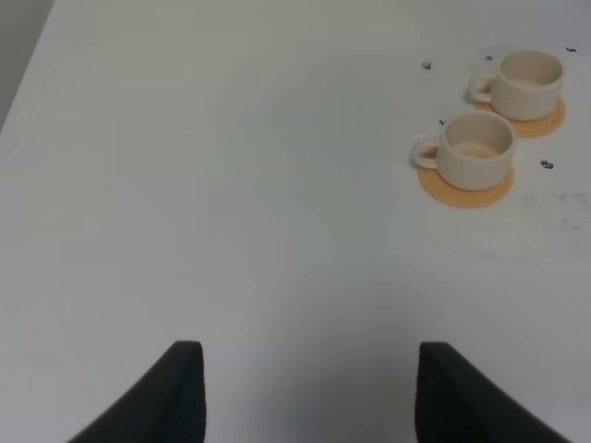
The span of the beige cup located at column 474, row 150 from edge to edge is 5 cm.
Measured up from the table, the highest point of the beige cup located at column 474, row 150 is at 4 cm.
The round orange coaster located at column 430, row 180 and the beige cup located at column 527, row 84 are 12 cm apart.
